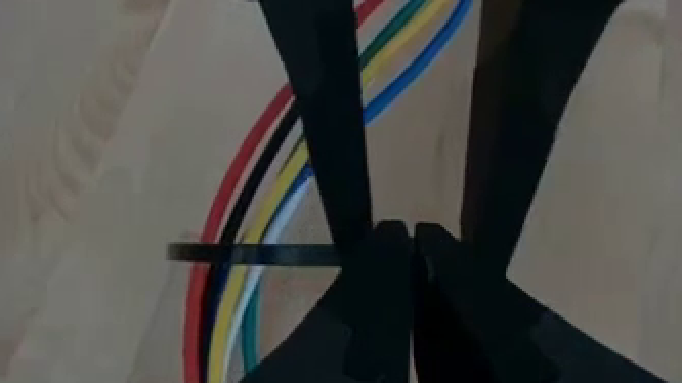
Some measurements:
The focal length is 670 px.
Input: Could you figure out which of point (674,201) and point (529,41) is farther away?
[a] point (529,41)
[b] point (674,201)
Output: b
Input: distance camera point (265,285)
[a] 256 millimetres
[b] 181 millimetres
Output: a
Input: How far away from the viewer does point (226,142) sit?
[a] 272 millimetres
[b] 130 millimetres
[c] 63 millimetres
Output: a
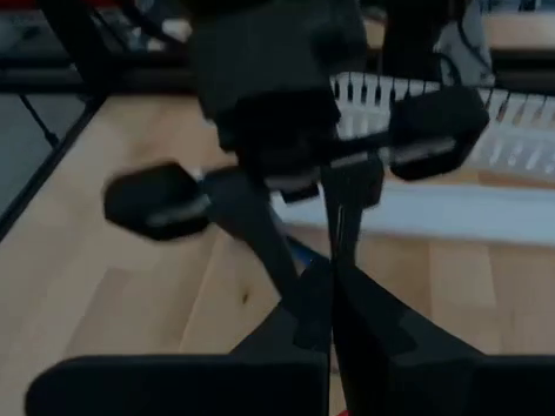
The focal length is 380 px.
Input: Could you figure out which of point (440,91) and point (422,235) is farther away?
[a] point (422,235)
[b] point (440,91)
Output: a
Input: distance camera point (256,73)
[a] 258 millimetres
[b] 477 millimetres
[c] 76 millimetres
[d] 140 millimetres
Output: d
Input: How far away from the viewer does point (436,225) sit?
[a] 1569 millimetres
[b] 898 millimetres
[c] 294 millimetres
[d] 513 millimetres
Output: c
